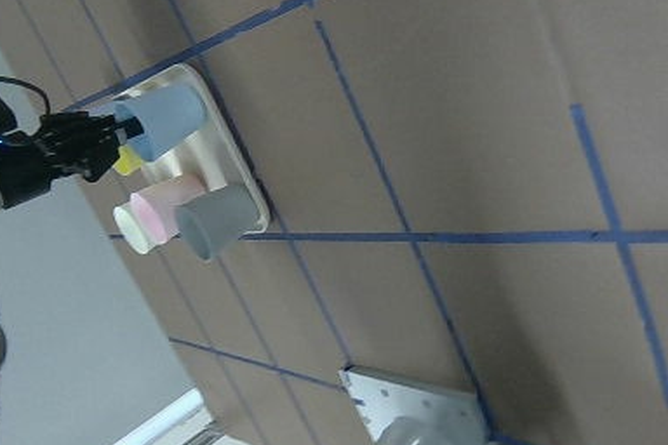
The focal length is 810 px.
would the cup at pixel <218, 218> be more than 0.05m across
a) No
b) Yes
b) Yes

how long is the thing, the cup at pixel <218, 218>
a) 0.101m
b) 0.050m
c) 0.024m
a) 0.101m

What's the distance to the cup at pixel <218, 218> from the camera position?
a) 0.950m
b) 3.485m
c) 1.820m
a) 0.950m

